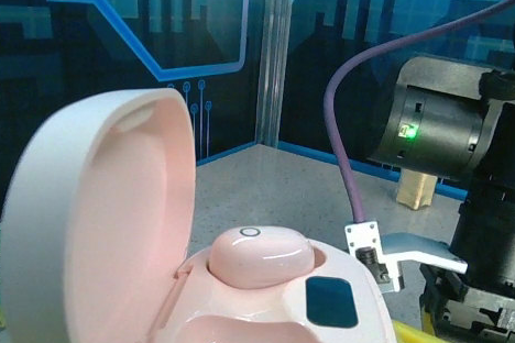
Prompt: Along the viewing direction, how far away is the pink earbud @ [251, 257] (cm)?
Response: ~8.0 cm

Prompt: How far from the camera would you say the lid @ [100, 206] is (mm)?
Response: ~65 mm

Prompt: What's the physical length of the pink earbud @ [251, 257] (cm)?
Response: ~2.1 cm

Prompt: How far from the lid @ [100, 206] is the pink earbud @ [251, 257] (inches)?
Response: ~1.1 in

